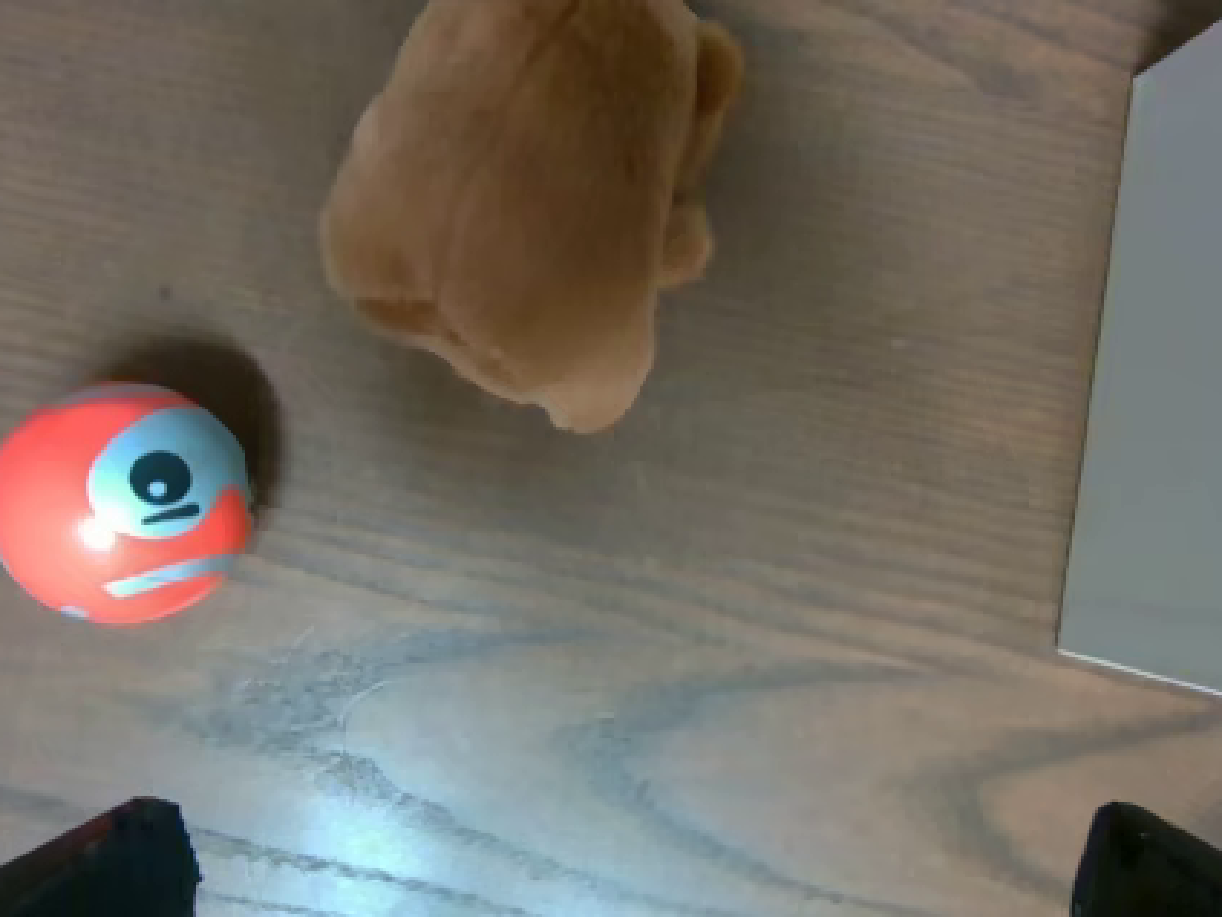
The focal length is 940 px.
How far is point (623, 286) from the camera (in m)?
0.216
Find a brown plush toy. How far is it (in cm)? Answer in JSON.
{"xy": [514, 220], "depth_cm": 20.0}
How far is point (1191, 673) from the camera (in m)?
0.238
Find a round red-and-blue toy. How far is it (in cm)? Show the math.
Position in the image: (116, 474)
Edges: (116, 384), (116, 621)
Apparent size = 621 − 384 = 237 px
True size ≈ 5.6 cm
Depth = focal length × true size / apparent size = 940 × 5.6 / 237 = 22.2 cm
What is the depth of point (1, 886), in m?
0.077
